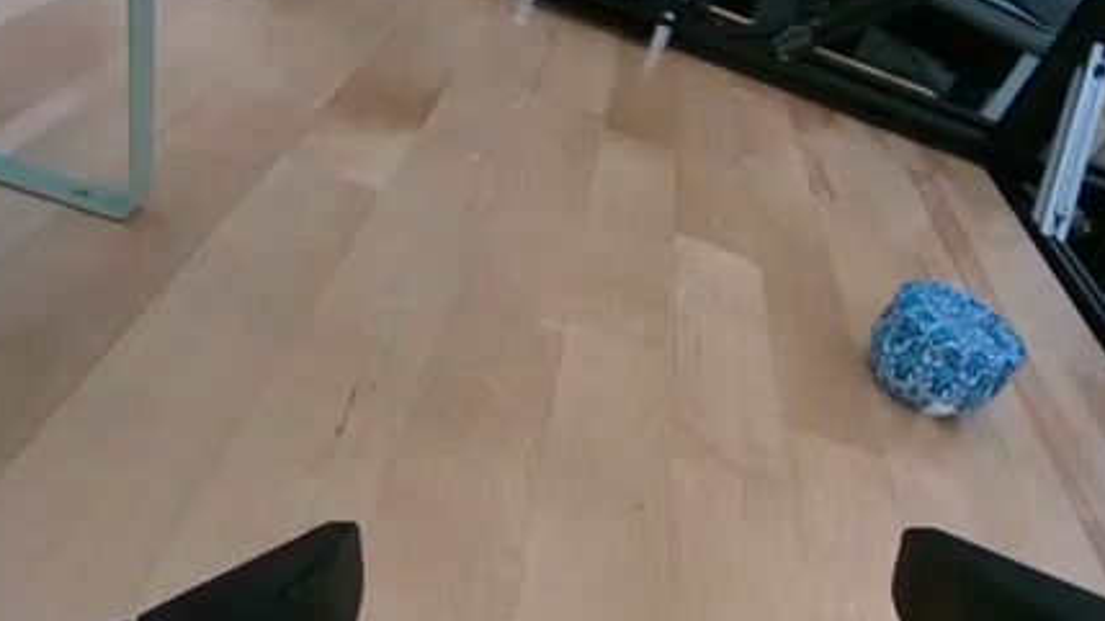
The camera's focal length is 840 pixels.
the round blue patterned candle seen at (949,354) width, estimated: 6 cm
